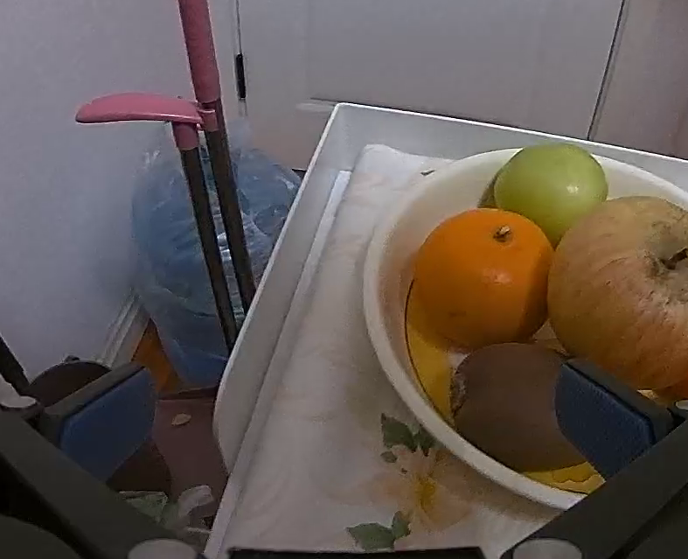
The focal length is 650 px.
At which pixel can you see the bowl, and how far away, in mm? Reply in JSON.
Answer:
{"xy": [386, 307], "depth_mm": 267}

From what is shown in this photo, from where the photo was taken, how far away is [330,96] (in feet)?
4.54

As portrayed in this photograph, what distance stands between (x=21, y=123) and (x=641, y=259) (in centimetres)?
80.1

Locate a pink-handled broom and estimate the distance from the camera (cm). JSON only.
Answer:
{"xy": [208, 102], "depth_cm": 48.9}

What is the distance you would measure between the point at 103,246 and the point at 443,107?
74.8 cm

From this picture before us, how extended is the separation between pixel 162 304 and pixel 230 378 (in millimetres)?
782

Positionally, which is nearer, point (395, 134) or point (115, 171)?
point (395, 134)

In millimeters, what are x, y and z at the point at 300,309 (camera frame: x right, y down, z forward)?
(-19, 13, 288)

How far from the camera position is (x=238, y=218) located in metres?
0.59

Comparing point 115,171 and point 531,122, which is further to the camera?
point 531,122

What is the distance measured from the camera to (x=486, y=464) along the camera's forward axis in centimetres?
21.4

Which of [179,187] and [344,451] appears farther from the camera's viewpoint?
[179,187]

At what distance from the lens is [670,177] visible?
0.33 metres

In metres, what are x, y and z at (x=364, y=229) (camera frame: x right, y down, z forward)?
(0.010, -0.025, 0.326)

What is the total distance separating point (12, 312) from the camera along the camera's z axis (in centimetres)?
82.9

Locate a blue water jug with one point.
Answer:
[181,263]

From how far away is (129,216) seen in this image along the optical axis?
1.13 metres

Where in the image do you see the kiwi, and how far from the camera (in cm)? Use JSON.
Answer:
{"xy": [509, 403], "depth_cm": 22.6}

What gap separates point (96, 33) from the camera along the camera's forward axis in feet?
2.94

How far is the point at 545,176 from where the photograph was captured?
11.48 inches

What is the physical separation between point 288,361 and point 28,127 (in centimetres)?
69.7
